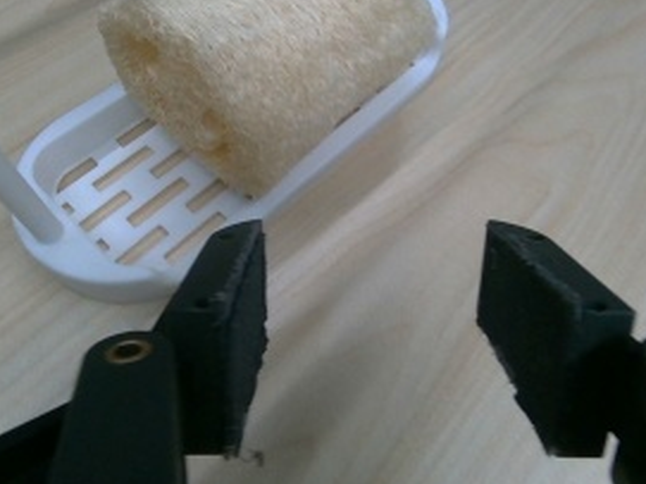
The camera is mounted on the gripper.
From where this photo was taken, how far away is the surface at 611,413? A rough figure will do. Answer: 74 mm
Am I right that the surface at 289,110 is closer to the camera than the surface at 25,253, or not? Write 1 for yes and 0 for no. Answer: 1
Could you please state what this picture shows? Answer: The picture shows a beige, cylindrical loofah resting in a white slotted tray on a wood-grain surface, with two dark gripper jaws in the foreground.
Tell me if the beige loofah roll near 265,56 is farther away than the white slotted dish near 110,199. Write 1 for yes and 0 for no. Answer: 0
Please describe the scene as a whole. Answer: A pale wood-grain surface fills the background, and a white slotted tray holding a beige fibrous roll stands at the upper left. Two dark gripper jaws, which appear worn along their edges, extend into view from the lower left and lower right. The surface between the jaws is largely clear.
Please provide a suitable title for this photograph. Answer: Loofah on a White Slotted Tray
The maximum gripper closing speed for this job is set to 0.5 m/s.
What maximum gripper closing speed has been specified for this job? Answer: The specified maximum gripper closing speed is 0.5 m/s.
